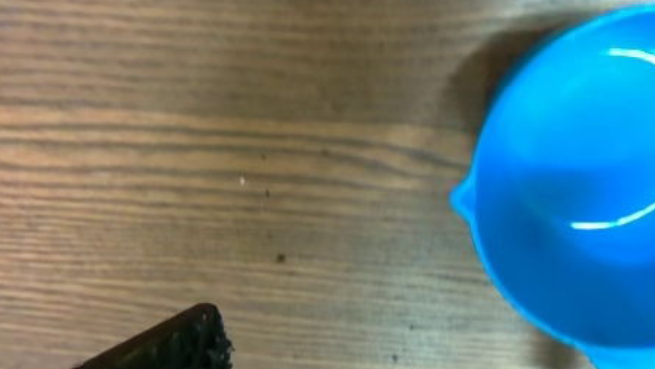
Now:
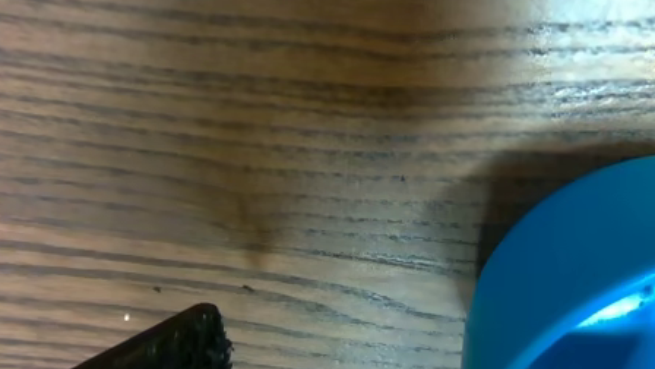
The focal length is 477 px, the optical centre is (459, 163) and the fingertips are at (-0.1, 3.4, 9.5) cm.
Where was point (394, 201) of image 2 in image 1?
[424, 77]
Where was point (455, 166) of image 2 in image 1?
[463, 47]
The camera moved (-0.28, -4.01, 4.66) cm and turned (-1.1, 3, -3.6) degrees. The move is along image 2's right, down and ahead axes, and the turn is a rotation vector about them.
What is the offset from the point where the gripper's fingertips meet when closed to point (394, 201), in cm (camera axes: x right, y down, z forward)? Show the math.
Same point in image 1: (424, 77)
Lens distortion: small
Corrected for the turn = (424, 77) rotated by (1.1, -3, 3.6) degrees = (404, 64)
Parallax in y = 64 − 201 = -137 px
Pixels from centre = 64 − 163 = -99 px
Depth = (focal length × move down − pixels from centre × move ahead) / parallax = (477 × (-4.01) − (-99) × 4.66) / (-137) = (-1912.77 − (-461.34)) / (-137) = -1451.43 / (-137) = 10.6 cm
Right of the camera = (x − centre x) × depth / focal length = (394 − 459) × 10.6 / 477 = -1.4 cm
Down from the camera = (y − centre y) × depth / focal length = (201 − 163) × 10.6 / 477 = 0.8 cm
Offset = (right, down, depth) − fingertips = (-1.4, 0.8, 10.6) − (-0.1, 3.4, 9.5) = (-1.3, -2.6, 1.1) cm
Between the fingers? no
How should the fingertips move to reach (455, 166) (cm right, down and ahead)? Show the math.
Same point in image 1: (463, 47)
Lens distortion: small
Corrected for the turn = (463, 47) rotated by (1.1, -3, 3.6) degrees = (446, 37)
Parallax in y = 37 − 166 = -129 px
Pixels from centre = 37 − 163 = -126 px
Depth = (focal length × move down − pixels from centre × move ahead) / parallax = (477 × (-4.01) − (-126) × 4.66) / (-129) = (-1912.77 − (-587.16)) / (-129) = -1325.61 / (-129) = 10.3 cm
Right of the camera = (x − centre x) × depth / focal length = (455 − 459) × 10.3 / 477 = -0.1 cm
Down from the camera = (y − centre y) × depth / focal length = (166 − 163) × 10.3 / 477 = 0.1 cm
Offset = (right, down, depth) − fingertips = (-0.1, 0.1, 10.3) − (-0.1, 3.4, 9.5) = (0.0, -3.3, 0.8) cm
Between the fingers? no
